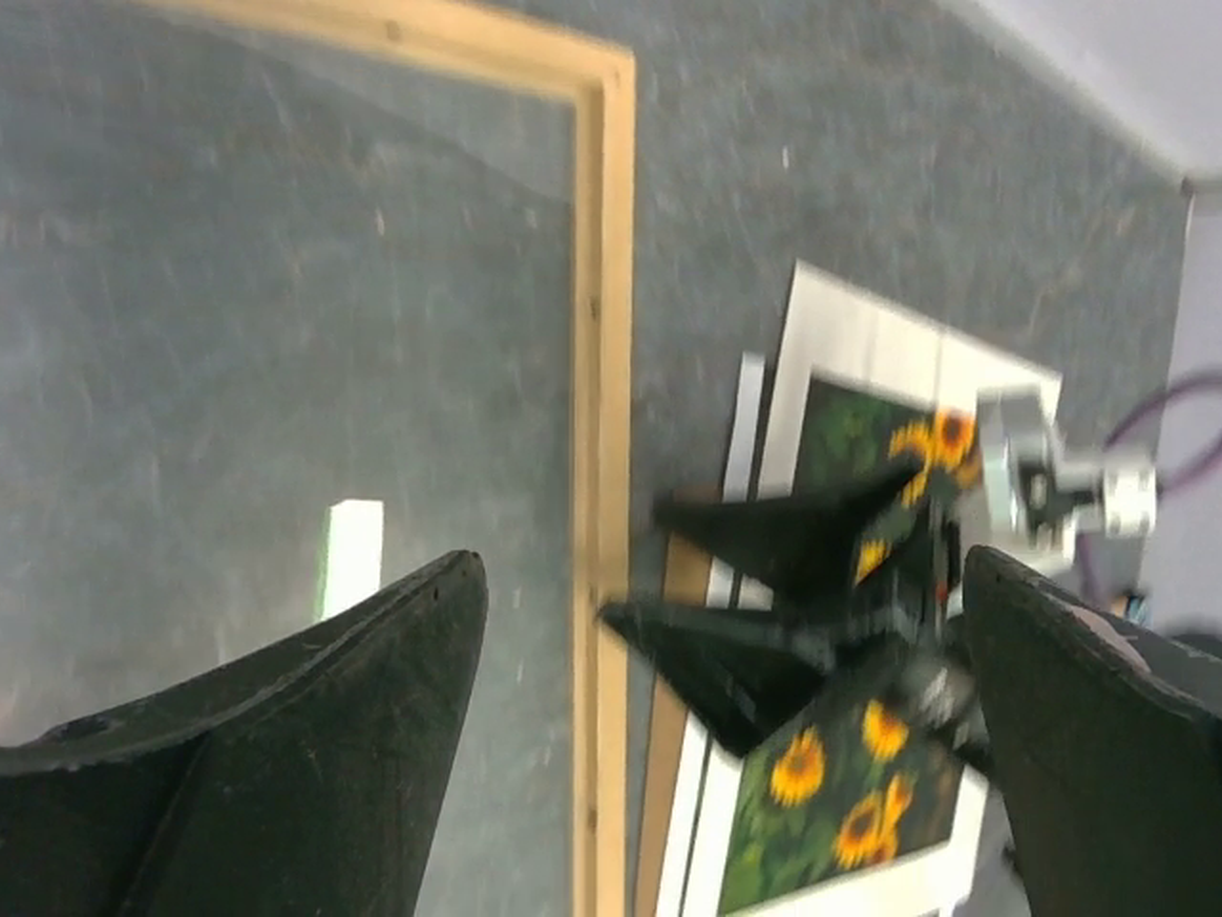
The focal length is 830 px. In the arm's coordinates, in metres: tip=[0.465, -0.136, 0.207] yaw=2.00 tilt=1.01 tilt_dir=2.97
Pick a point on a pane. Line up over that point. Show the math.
Pane: pixel (243, 220)
Spot straight below the gripper: (360, 470)
Gap right in the image ≈ -0.034 m
Gap up in the image ≈ 0.083 m
Image right, in the arm's axes = (cos(yaw), sin(yaw)) = (cos(2.00), sin(2.00)) = (-0.416, 0.909)
Image up, in the arm's axes = (-sin(yaw), cos(yaw)) = (-0.909, -0.416)
Move = gap right * image right + gap up * image up = -0.034 * (-0.416, 0.909) + 0.083 * (-0.909, -0.416) = (-0.061, -0.065) m
New position = tip + move = (0.465, -0.136) + (-0.061, -0.065) = (0.404, -0.201) m
Length of the move = sqrt((-0.061)^2 + (-0.065)^2) = 0.089 m
Lined up before moving (within 0.02 m)? 0.089 >= 0.02, so no
